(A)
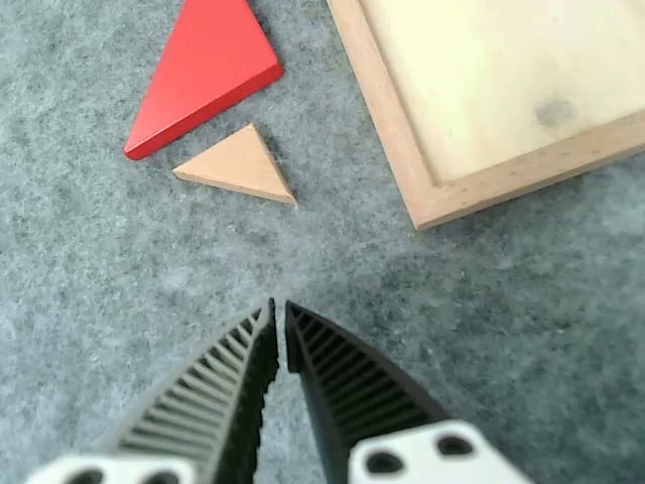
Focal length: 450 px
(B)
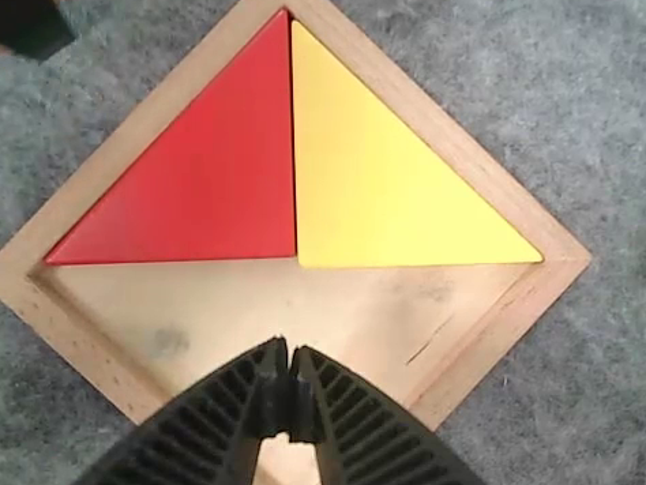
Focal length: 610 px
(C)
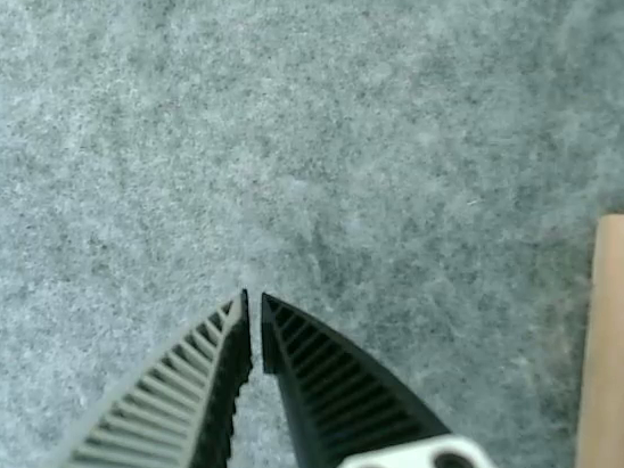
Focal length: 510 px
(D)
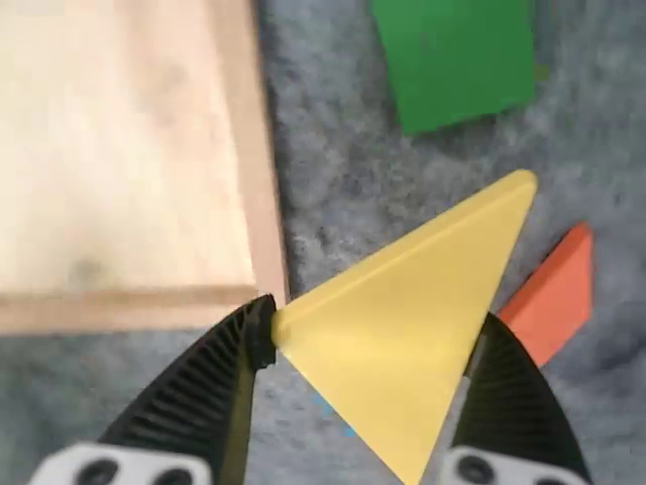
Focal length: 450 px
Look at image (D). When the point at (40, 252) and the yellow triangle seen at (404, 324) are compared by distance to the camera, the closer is the yellow triangle seen at (404, 324).
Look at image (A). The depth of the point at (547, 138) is 5.6 inches.
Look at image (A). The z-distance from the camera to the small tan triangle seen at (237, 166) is 6.4 inches.
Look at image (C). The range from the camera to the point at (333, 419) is 3.4 inches.
